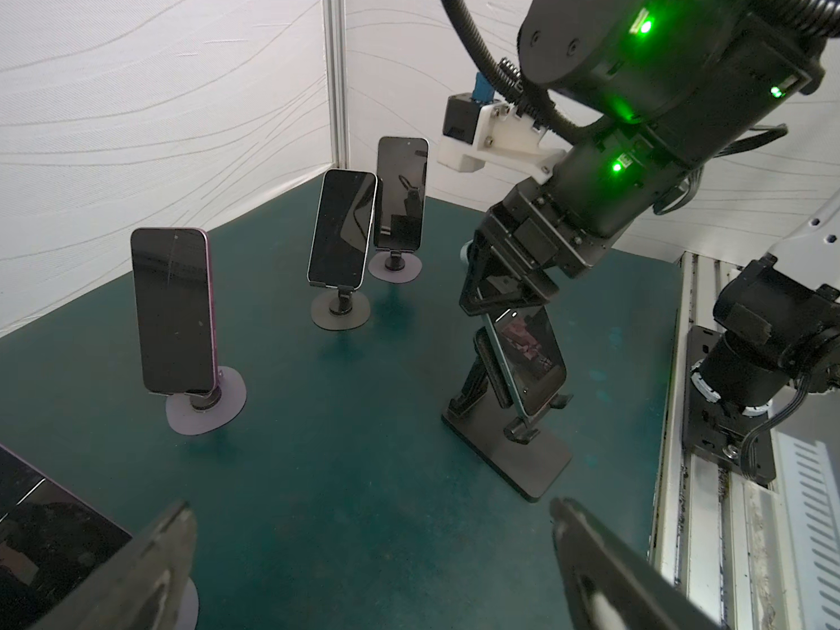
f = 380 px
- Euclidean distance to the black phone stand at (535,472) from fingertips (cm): 30.6
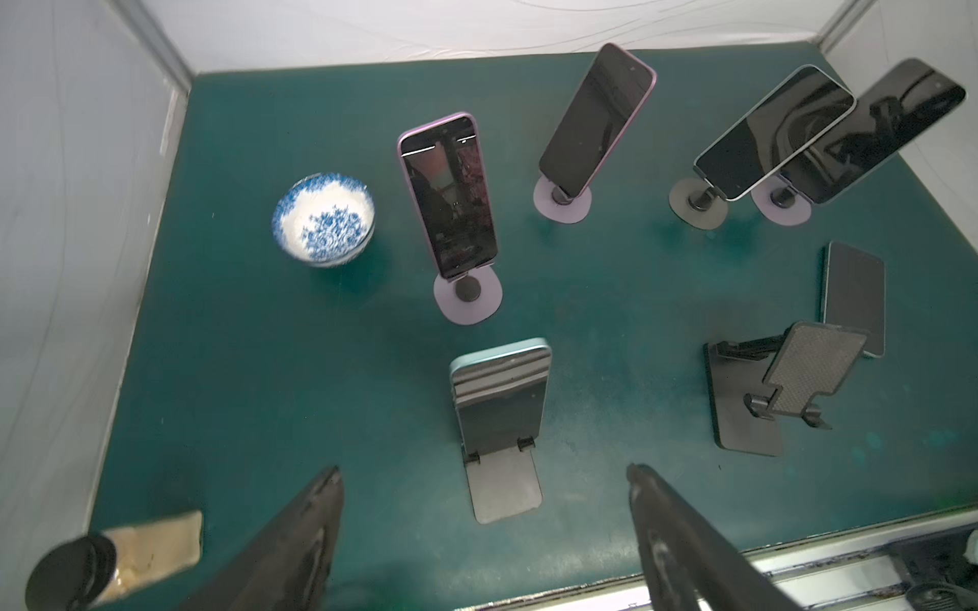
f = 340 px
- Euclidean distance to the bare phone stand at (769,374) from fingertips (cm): 34.9
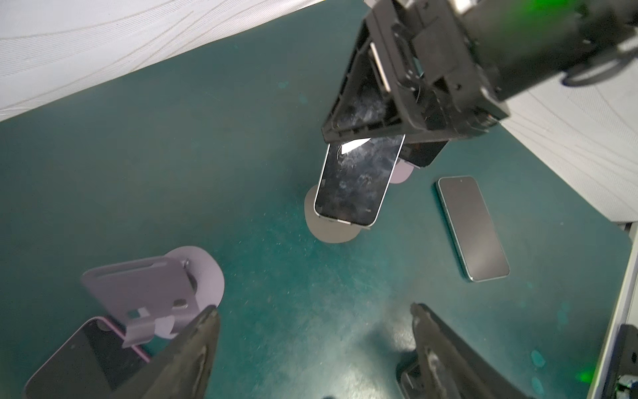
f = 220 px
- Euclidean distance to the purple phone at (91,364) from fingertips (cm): 26.0
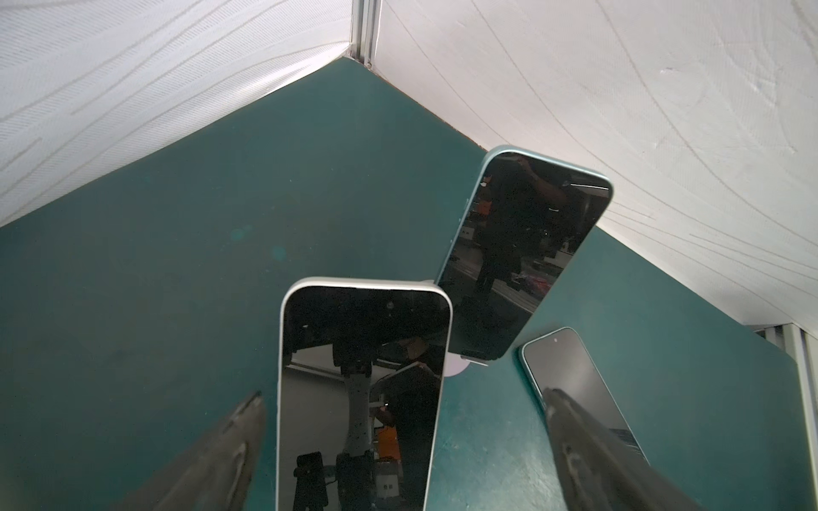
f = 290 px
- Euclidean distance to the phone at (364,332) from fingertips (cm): 3.3
